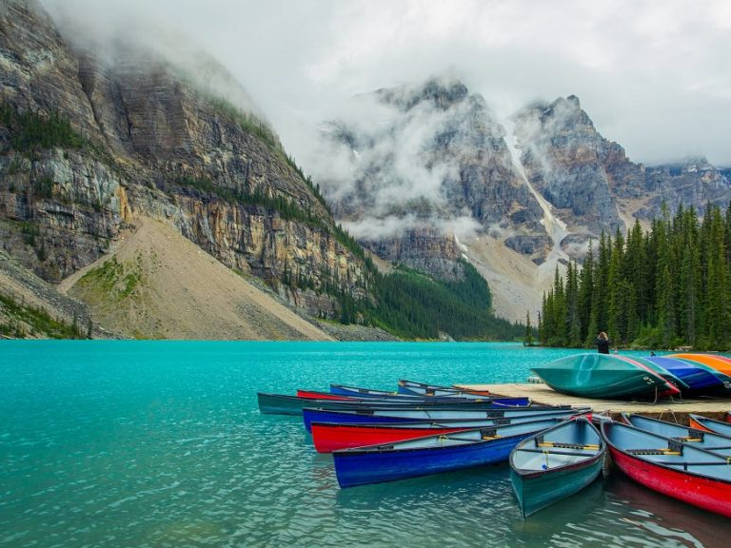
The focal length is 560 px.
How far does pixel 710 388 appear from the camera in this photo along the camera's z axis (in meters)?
26.5

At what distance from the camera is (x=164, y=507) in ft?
52.1

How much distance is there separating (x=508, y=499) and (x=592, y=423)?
22.9 ft

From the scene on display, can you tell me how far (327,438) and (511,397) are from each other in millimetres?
11210

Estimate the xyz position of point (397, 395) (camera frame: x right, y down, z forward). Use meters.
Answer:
(1.81, 6.73, 30.73)

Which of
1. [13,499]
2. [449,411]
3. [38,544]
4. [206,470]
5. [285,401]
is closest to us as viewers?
[38,544]

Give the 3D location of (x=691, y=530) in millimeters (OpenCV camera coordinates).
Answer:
(7943, 6257, 12946)

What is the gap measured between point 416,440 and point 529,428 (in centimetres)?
462

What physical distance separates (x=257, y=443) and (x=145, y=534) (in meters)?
10.6

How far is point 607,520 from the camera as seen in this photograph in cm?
1408

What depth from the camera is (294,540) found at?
13.3 metres

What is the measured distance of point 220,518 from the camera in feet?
49.1

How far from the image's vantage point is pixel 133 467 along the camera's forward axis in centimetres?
2028

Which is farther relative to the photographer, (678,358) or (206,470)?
(678,358)

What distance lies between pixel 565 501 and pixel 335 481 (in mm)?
7229

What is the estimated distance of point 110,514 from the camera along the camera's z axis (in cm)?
1533

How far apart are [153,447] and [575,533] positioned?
56.4 ft

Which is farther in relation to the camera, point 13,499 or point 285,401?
point 285,401

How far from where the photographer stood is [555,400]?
27763 millimetres

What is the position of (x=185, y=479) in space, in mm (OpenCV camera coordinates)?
(-5824, 6717, 18647)

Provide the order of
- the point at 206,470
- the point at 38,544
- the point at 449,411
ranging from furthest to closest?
the point at 449,411 → the point at 206,470 → the point at 38,544

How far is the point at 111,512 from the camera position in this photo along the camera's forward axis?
50.8ft

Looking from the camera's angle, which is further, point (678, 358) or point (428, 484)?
point (678, 358)
